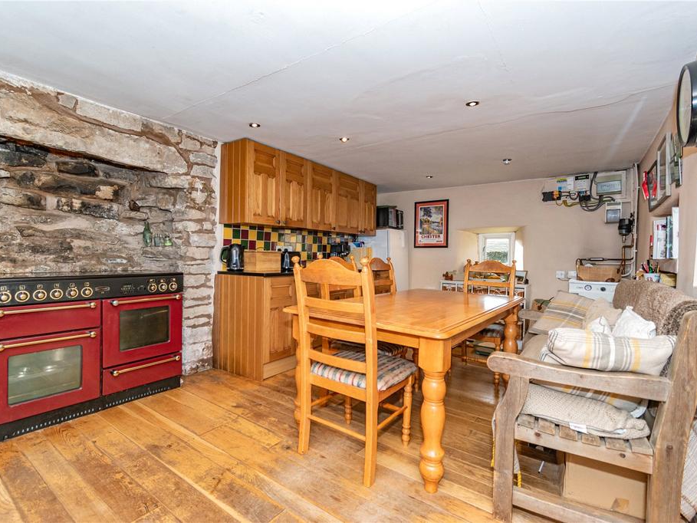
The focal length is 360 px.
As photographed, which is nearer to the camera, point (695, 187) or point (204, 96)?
point (695, 187)

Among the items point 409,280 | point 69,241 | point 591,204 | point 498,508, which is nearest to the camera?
point 498,508

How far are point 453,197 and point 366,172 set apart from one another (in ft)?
4.83

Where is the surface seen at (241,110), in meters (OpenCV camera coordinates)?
(-0.79, -1.12, 2.61)

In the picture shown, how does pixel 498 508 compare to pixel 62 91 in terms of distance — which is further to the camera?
pixel 62 91

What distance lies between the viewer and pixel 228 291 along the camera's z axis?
3.27 metres

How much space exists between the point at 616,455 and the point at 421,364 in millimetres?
729

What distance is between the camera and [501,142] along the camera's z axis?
322 centimetres

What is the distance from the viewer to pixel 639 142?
10.4 feet

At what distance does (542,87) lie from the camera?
221cm

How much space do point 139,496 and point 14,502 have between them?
0.51 metres

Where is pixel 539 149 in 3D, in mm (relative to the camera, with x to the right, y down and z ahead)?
(1798, -1058, 3397)

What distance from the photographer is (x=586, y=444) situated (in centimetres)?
130

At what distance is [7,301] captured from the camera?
1.95 meters

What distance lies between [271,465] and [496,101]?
261cm

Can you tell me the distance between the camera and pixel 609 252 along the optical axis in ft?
13.6

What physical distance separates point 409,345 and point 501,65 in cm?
161

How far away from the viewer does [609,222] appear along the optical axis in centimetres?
415

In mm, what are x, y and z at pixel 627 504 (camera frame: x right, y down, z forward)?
(1095, 954, 1422)

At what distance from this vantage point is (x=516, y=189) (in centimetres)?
468

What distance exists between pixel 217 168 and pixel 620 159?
407cm

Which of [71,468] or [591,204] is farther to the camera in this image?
[591,204]

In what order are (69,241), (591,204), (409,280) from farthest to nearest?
1. (409,280)
2. (591,204)
3. (69,241)
